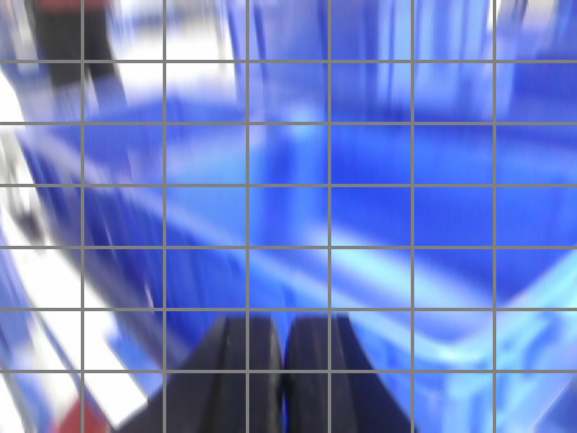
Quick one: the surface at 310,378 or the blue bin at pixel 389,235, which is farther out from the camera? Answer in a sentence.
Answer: The blue bin at pixel 389,235 lies farther out.
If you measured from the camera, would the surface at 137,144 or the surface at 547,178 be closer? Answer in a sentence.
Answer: The surface at 547,178 is nearer.
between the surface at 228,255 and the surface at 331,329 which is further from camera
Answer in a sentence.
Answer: My answer is the surface at 228,255.
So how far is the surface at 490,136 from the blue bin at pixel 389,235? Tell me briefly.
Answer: approx 19.2 cm
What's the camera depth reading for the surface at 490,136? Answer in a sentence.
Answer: The depth is 69.3 cm.
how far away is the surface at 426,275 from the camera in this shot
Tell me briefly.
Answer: Estimated at 60.9 cm.
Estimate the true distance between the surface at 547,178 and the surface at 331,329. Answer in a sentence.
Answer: My estimate is 46.1 cm.
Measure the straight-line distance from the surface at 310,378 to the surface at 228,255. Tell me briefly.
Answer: 30.5 cm or so.
